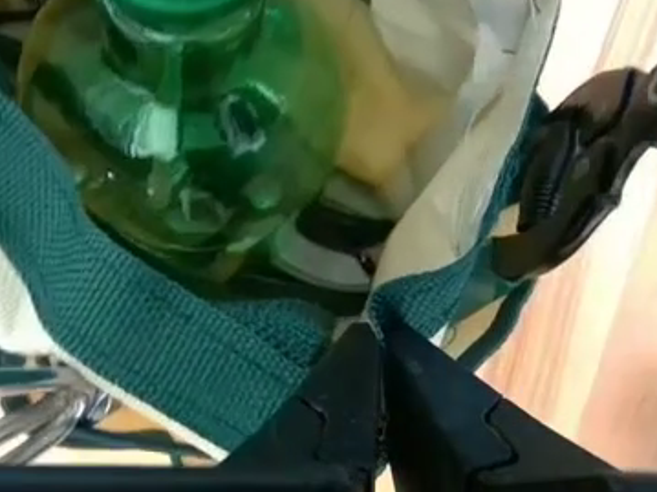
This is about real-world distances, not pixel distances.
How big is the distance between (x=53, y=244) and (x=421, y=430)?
7.2cm

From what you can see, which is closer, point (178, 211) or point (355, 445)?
point (355, 445)

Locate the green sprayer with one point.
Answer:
(178, 77)

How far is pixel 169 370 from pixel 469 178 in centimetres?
7.0

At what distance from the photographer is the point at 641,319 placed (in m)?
0.257

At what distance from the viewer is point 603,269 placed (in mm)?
257

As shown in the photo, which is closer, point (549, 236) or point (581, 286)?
point (549, 236)

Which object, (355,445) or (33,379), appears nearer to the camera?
(355,445)

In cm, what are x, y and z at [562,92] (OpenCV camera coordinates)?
(10.4, -6.8, 26.3)

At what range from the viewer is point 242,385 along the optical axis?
0.104 metres

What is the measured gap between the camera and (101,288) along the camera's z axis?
102 mm

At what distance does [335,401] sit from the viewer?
7.3 centimetres

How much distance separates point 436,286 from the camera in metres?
0.113

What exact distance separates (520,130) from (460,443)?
8.0cm

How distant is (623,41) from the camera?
10.71 inches

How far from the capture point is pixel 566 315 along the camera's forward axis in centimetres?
25.1

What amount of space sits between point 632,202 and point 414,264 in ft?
0.615

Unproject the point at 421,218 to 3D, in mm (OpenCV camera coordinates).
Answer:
(19, -6, 124)
